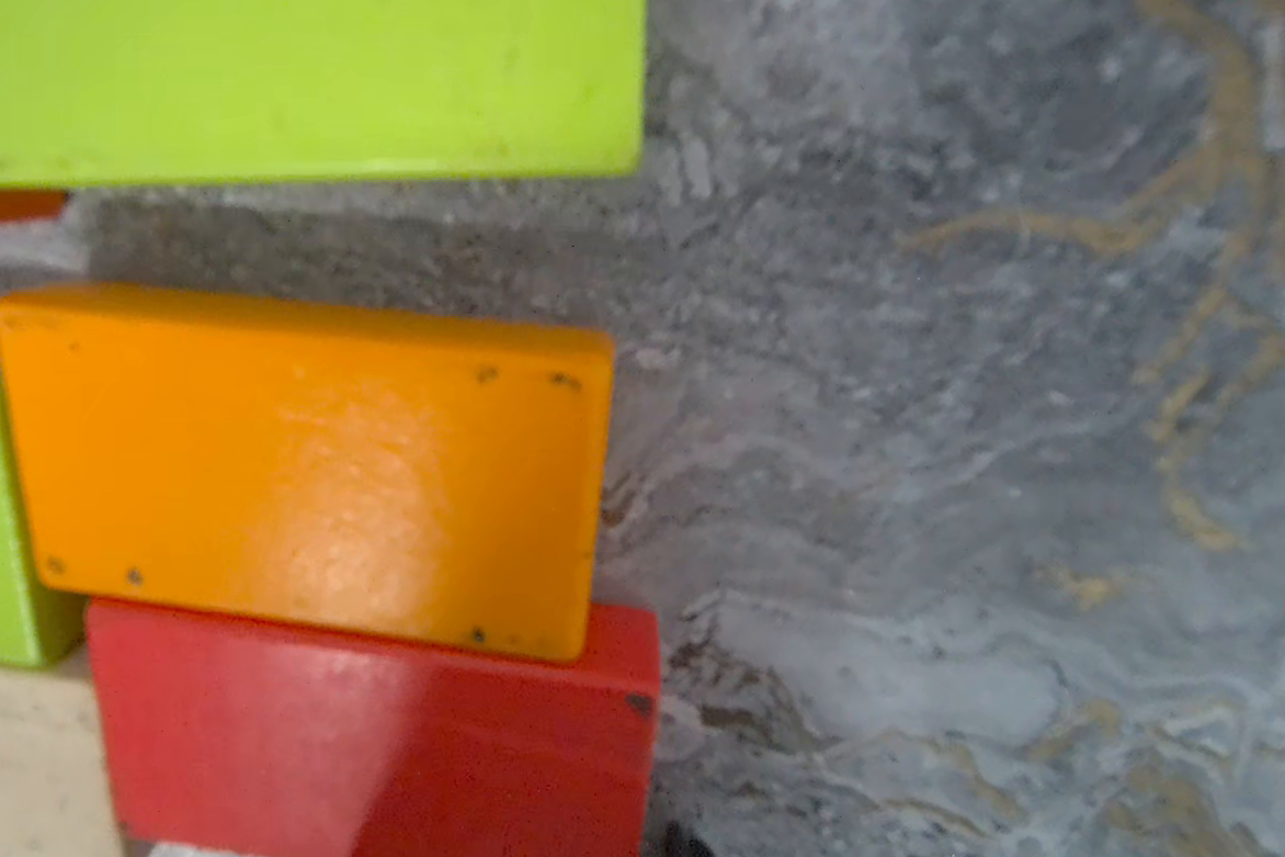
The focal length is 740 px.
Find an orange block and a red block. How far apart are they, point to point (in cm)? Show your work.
Orange block: pixel (276, 460), depth: about 6.7 cm
Red block: pixel (349, 752), depth: about 7.6 cm
Difference across the image: about 2.8 cm
Depth difference = 7.6 - 6.7 = 0.9 cm
Straight-line distance = sqrt(difference across the image^2 + depth difference^2) = sqrt(2.8^2 + 0.9^2) = 2.9 cm
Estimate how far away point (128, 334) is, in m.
0.066
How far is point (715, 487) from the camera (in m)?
0.080
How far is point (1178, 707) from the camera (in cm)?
8.1
